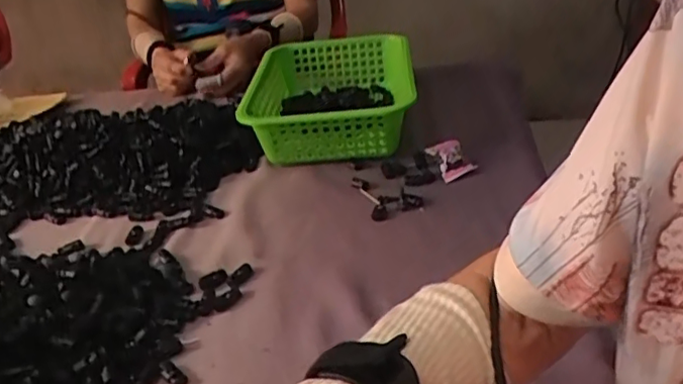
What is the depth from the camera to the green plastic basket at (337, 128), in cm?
86.2
